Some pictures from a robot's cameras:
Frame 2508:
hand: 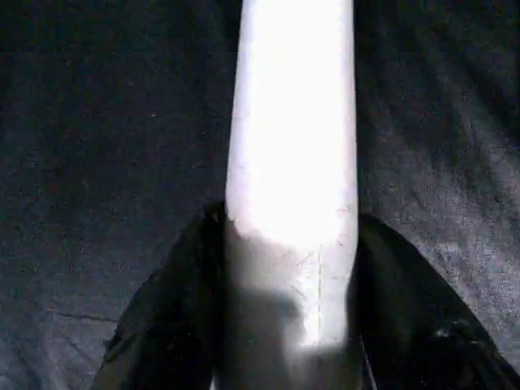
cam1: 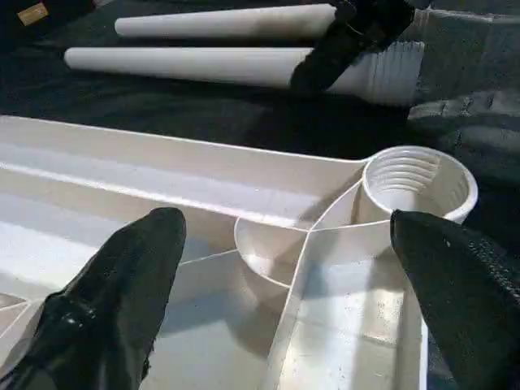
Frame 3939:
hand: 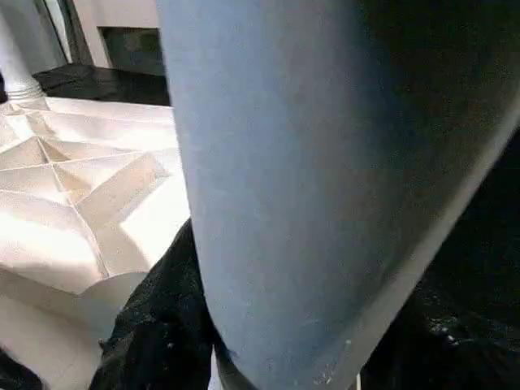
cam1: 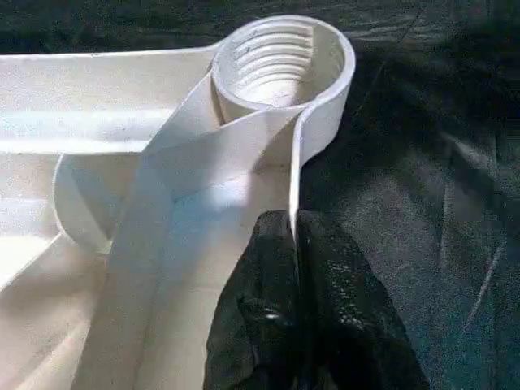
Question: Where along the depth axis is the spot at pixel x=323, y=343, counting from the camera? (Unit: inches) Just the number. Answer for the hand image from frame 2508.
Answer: 3.3

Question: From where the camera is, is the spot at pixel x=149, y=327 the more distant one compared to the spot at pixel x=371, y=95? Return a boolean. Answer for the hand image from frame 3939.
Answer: true

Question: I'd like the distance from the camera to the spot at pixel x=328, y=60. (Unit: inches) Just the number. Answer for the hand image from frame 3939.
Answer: 1.4

